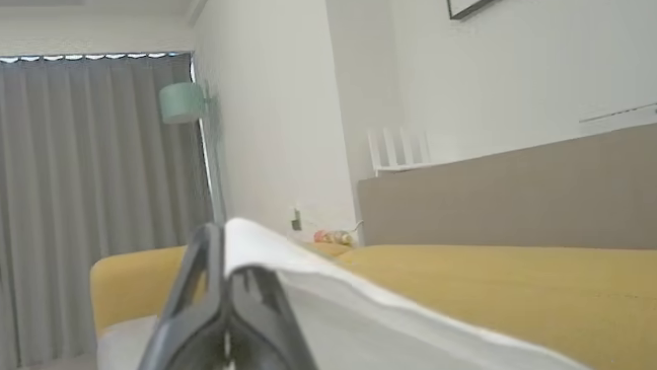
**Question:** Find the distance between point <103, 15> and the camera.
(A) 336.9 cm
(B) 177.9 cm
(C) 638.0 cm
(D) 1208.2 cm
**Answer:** A

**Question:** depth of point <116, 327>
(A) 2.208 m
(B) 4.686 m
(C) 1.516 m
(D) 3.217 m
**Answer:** A

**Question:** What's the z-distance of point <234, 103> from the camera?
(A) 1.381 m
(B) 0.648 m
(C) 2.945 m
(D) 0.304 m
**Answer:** C

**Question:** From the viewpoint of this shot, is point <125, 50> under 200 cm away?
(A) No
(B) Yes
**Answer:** A

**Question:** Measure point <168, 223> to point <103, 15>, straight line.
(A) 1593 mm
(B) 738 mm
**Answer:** A

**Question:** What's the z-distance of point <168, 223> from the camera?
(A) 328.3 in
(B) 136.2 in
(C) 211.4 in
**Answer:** B

